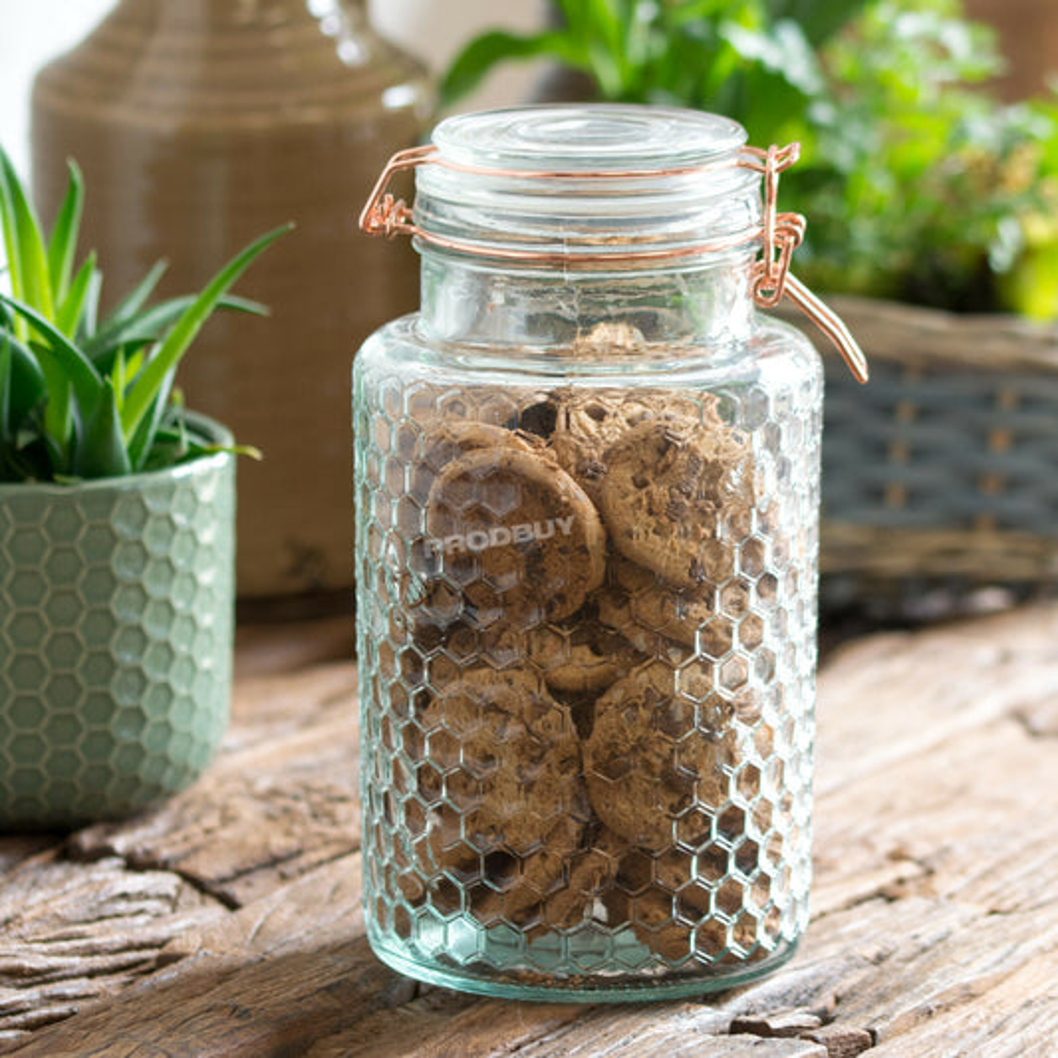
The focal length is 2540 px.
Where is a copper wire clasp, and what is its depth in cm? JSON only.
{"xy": [769, 231], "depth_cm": 67.5}
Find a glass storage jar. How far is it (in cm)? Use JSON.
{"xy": [592, 566], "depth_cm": 66.6}
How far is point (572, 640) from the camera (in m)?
0.67
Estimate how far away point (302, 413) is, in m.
1.00
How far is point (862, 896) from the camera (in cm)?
78.1
